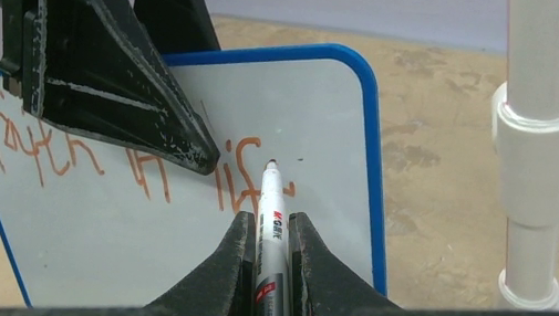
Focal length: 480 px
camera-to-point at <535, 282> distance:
26.2cm
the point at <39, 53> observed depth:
19.3cm
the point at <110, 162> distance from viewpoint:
28.6cm
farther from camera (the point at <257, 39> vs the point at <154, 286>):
the point at <257, 39>
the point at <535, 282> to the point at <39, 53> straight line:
27.1cm
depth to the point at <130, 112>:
21.1cm
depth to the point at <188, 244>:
28.4cm
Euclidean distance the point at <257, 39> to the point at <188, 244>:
50.0cm
